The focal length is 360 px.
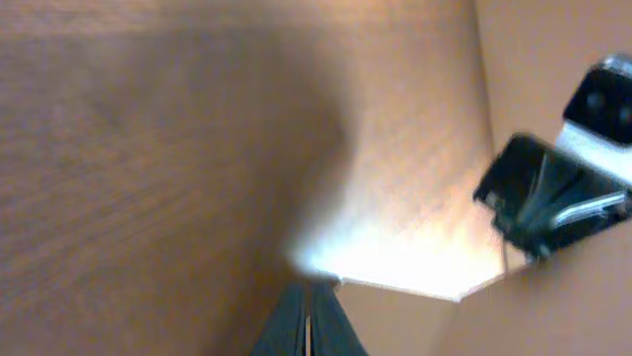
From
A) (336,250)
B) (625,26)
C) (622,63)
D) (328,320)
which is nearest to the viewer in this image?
(328,320)

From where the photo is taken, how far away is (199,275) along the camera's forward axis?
207 millimetres

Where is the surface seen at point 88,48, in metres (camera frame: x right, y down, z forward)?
(-0.108, -0.062, 0.165)

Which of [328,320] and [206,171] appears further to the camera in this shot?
[206,171]

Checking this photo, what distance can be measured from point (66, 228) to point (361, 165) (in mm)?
258

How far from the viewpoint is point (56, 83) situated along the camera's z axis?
0.506ft

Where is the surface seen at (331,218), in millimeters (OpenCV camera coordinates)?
(13, 36, 313)

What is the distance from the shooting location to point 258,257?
244 mm

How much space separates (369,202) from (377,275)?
0.254 feet

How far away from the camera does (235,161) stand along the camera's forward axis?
0.232 meters

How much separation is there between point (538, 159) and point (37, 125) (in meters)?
0.281

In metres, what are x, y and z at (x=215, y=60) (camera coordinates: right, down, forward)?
(-0.064, -0.074, 0.222)

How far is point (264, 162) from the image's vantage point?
0.252 meters

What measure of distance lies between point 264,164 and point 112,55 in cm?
11.4

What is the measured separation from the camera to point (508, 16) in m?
0.728

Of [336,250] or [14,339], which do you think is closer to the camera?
[14,339]

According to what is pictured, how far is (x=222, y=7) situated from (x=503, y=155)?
8.76 inches

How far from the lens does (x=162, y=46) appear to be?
19.5 cm

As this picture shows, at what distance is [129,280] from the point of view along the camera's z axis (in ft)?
0.578

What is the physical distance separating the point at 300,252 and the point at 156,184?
5.07 inches

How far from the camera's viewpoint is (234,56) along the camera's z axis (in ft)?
0.769

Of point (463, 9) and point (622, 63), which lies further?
point (463, 9)

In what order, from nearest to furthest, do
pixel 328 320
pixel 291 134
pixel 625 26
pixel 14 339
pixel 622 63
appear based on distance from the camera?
pixel 328 320 < pixel 14 339 < pixel 622 63 < pixel 291 134 < pixel 625 26
